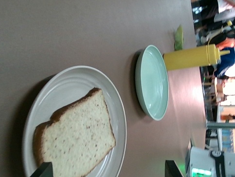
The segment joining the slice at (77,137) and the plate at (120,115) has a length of 4.4 inches.
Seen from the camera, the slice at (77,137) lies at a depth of 10.1 inches.
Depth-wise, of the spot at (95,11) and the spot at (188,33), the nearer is the spot at (95,11).
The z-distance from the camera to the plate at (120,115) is 13.8 inches.
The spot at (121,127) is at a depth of 13.8 inches.
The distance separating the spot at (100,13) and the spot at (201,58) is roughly 14.7 inches.
